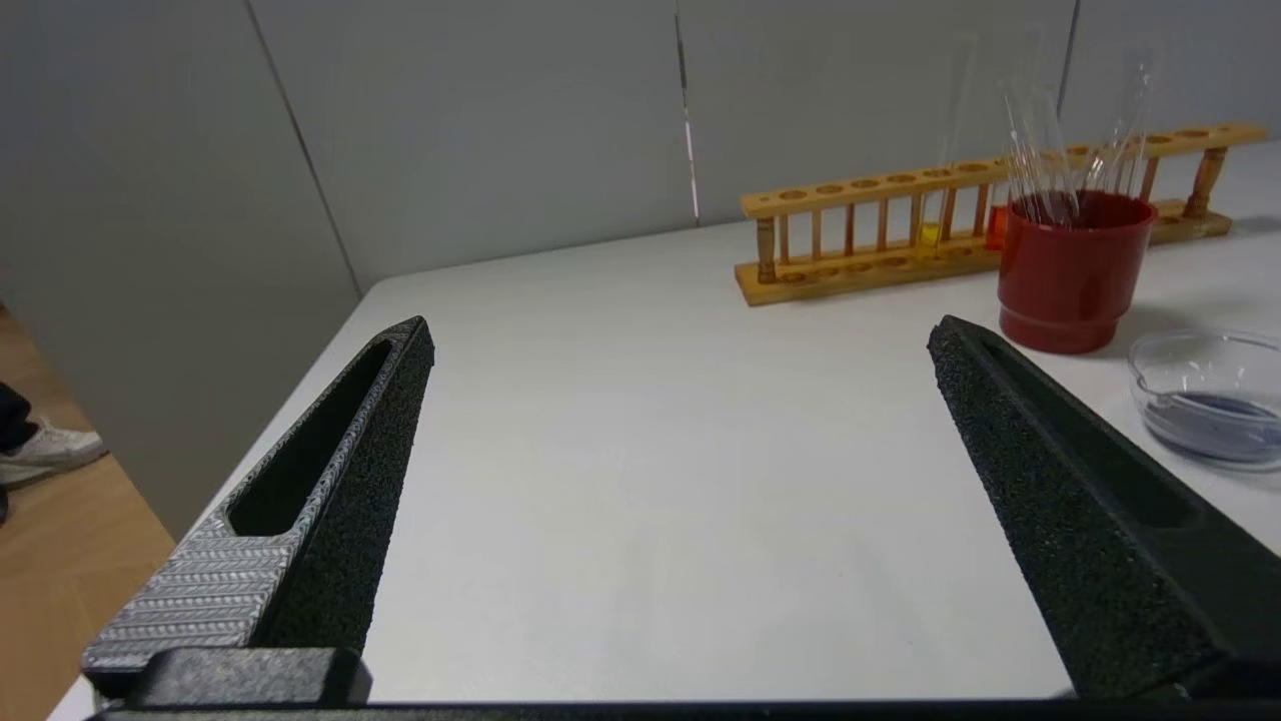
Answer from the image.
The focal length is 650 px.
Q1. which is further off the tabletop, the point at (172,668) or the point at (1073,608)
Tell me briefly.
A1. The point at (172,668) is higher.

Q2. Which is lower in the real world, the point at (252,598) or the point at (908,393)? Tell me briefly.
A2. The point at (908,393) is lower.

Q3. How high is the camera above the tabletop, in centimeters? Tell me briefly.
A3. It's 25.9 cm up.

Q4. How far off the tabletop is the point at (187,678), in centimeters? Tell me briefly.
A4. It's 20.9 cm up.

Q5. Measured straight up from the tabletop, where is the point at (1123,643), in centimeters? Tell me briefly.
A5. It's 18.3 cm up.

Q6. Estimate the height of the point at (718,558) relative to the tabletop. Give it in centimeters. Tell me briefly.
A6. It's 0.0 cm up.

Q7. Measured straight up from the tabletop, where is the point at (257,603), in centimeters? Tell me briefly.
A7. It's 20.8 cm up.

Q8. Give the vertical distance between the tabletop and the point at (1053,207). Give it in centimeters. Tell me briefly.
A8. It's 7.9 cm up.

